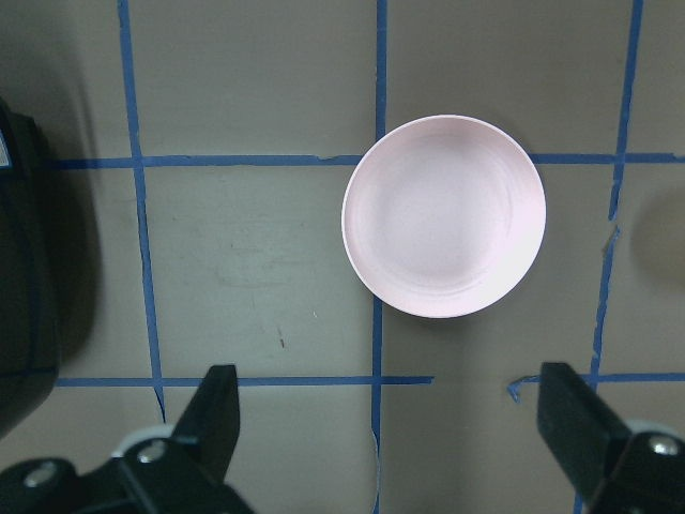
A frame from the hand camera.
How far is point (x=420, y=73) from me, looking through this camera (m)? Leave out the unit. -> 0.478
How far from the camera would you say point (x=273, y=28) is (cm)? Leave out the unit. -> 46.8
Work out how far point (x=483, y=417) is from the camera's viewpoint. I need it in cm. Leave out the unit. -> 56.1
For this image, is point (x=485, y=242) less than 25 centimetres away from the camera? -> No
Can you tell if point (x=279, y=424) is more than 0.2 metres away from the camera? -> Yes
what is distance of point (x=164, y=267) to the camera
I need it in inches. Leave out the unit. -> 20.4
